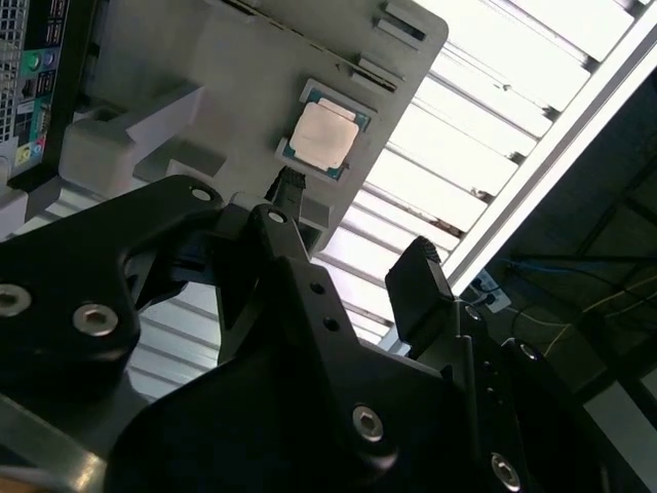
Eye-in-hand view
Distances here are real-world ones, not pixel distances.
est. distance point [369, 25] to point [393, 149] = 9 cm
point [510, 137] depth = 32 cm
Euclidean distance point [510, 137] to point [355, 389] = 31 cm
point [478, 231] / point [152, 376] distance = 39 cm
point [600, 154] observed depth = 115 cm
depth at point [152, 376] = 47 cm
depth at point [369, 25] = 28 cm
point [355, 389] camera distance = 7 cm
